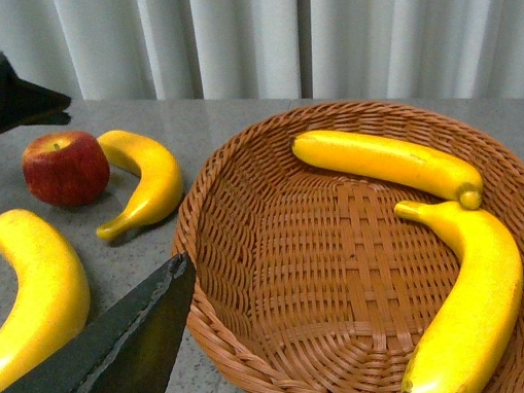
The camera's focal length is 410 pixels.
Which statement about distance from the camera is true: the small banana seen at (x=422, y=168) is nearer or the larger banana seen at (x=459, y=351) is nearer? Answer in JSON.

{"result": "the larger banana is nearer"}

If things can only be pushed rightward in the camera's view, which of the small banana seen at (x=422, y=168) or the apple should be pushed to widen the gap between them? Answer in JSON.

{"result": "the small banana"}

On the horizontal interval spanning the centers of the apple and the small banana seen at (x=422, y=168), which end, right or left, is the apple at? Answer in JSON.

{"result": "left"}

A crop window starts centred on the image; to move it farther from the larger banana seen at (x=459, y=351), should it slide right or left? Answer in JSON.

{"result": "left"}

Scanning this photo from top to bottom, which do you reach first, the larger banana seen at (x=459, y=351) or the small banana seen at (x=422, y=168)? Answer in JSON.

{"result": "the small banana"}

